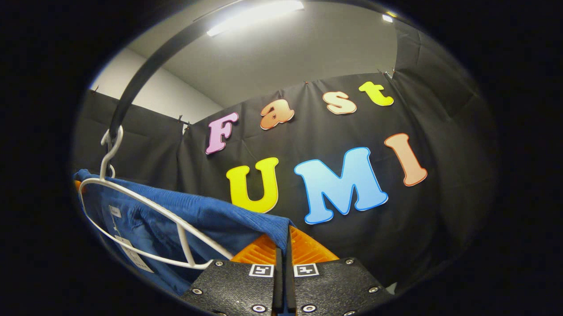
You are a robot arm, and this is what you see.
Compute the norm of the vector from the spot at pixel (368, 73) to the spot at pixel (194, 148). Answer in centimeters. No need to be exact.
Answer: approx 160 centimeters
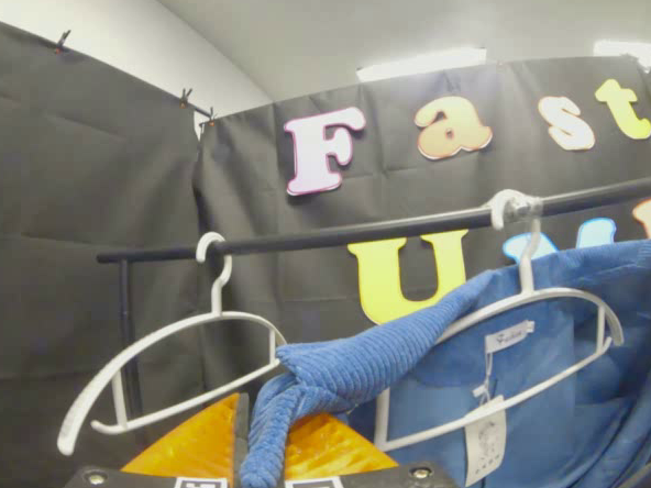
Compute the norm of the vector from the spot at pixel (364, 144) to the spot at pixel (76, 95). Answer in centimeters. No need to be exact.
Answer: approx 98 centimeters
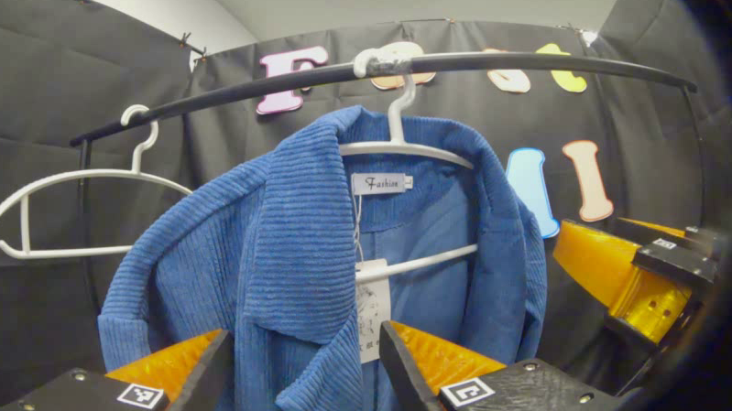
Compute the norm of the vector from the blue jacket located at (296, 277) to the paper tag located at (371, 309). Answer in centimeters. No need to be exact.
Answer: approx 9 centimeters
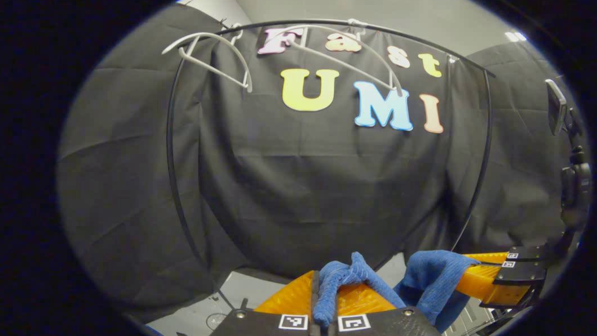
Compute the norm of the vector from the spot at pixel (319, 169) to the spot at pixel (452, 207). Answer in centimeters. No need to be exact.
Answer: approx 93 centimeters
